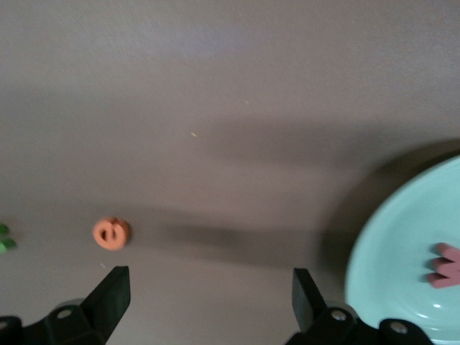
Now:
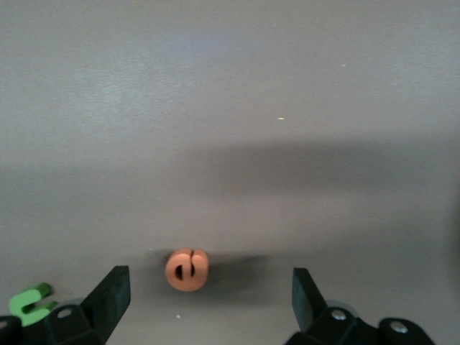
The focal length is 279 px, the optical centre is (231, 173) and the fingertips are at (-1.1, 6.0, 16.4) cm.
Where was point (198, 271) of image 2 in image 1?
[118, 236]
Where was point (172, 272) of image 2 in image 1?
[98, 232]
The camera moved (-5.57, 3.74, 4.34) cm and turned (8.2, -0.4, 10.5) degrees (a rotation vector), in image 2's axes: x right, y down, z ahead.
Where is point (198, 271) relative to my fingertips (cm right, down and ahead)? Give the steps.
In image 1: (118, 236)
Lens distortion: small
Corrected for the turn = (118, 236) rotated by (-8.2, 0.4, -10.5) degrees = (132, 300)
Parallax in x = 132 - 198 = -66 px
Pixels from centre = 132 - 231 = -99 px
Depth = (focal length * move right - pixels from centre * move ahead) / parallax = (279 * (-5.57) - (-99) * 4.34) / (-66) = (-1554.03 - (-429.66)) / (-66) = -1124.37 / (-66) = 17.0 cm
Right of the camera = (x - centre x) * depth / focal length = (198 - 231) * 17.0 / 279 = -2.0 cm
Down from the camera = (y - centre y) * depth / focal length = (271 - 173) * 17.0 / 279 = 6.0 cm
From the fingertips = (right, down, depth) - fingertips = (-2.0, 6.0, 17.0) - (-1.1, 6.0, 16.4) = (-0.9, 0.0, 0.6) cm
Between the fingers? maybe
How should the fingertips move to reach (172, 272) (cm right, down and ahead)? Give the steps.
In image 1: (98, 232)
Lens distortion: small
Corrected for the turn = (98, 232) rotated by (-8.2, 0.4, -10.5) degrees = (111, 299)
Parallax in x = 111 - 172 = -61 px
Pixels from centre = 111 - 231 = -120 px
Depth = (focal length * move right - pixels from centre * move ahead) / parallax = (279 * (-5.57) - (-120) * 4.34) / (-61) = (-1554.03 - (-520.8)) / (-61) = -1033.23 / (-61) = 16.9 cm
Right of the camera = (x - centre x) * depth / focal length = (172 - 231) * 16.9 / 279 = -3.6 cm
Down from the camera = (y - centre y) * depth / focal length = (272 - 173) * 16.9 / 279 = 6.0 cm
From the fingertips = (right, down, depth) - fingertips = (-3.6, 6.0, 16.9) - (-1.1, 6.0, 16.4) = (-2.5, 0.0, 0.5) cm
Between the fingers? maybe
